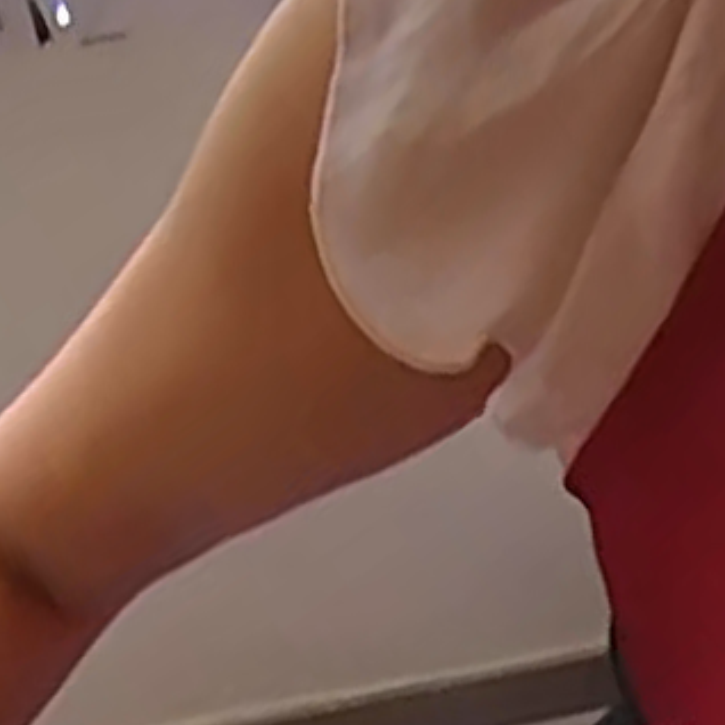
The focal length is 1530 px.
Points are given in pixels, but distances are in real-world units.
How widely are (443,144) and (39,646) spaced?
0.25m

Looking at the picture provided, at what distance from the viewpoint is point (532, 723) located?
3.878ft

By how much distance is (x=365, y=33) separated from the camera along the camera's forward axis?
0.957 feet

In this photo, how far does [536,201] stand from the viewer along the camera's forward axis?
282 mm

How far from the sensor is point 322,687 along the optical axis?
1.12 metres

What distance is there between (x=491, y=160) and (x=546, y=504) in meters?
0.52

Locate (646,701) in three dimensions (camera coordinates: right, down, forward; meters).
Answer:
(0.066, 0.078, 0.353)

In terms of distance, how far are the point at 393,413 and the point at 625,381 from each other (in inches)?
4.54

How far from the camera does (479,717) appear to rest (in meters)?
1.17

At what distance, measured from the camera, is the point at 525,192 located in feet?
0.92

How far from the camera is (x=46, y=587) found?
45.4 cm

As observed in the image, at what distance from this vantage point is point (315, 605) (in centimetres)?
102.8

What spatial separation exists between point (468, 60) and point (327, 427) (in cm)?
15.1

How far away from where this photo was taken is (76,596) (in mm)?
460

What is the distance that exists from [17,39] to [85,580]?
1.479ft

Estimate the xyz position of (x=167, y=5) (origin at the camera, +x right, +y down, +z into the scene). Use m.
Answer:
(-0.107, -0.196, 0.848)

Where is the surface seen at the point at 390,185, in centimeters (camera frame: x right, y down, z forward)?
(0.5, -3.2, 28.2)
